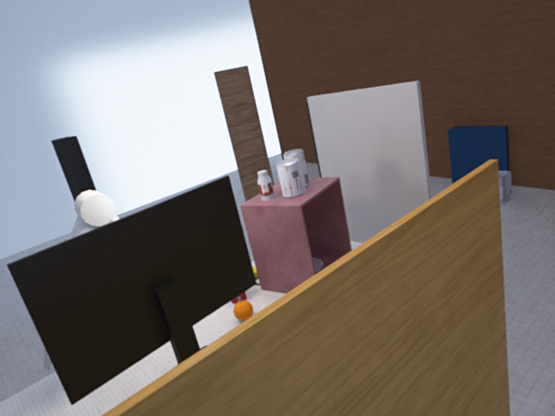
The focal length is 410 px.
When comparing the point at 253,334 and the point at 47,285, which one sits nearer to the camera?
the point at 253,334

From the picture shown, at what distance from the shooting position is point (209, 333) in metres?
1.231

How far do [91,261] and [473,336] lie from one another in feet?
3.255

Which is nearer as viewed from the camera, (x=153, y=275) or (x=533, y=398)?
(x=153, y=275)

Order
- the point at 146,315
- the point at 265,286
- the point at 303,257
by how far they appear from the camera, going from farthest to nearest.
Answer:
the point at 265,286 → the point at 303,257 → the point at 146,315

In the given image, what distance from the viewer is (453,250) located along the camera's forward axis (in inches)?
39.40

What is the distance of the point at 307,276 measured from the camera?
127.4 centimetres

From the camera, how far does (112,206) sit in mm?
1100

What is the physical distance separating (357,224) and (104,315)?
3.930ft

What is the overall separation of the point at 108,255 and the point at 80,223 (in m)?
0.273

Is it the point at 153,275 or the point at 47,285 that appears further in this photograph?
the point at 153,275

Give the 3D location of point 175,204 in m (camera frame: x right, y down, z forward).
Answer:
(-0.238, -0.009, 0.963)

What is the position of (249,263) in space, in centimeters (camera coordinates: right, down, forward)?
(-7.8, 15.2, 113.5)

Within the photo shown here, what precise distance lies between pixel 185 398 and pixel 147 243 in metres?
0.445

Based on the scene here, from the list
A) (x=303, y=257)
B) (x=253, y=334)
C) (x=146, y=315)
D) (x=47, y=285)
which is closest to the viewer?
(x=253, y=334)

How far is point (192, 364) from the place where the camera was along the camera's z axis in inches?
21.81

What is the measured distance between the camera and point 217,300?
1.069 m

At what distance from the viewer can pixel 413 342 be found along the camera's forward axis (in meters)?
0.920

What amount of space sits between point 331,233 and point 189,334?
678 millimetres

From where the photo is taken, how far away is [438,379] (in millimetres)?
1017

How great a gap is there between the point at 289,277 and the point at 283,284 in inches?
1.68

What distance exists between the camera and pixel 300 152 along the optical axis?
1322 millimetres

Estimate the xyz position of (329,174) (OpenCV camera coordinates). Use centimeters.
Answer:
(23.3, -14.8, 183.0)
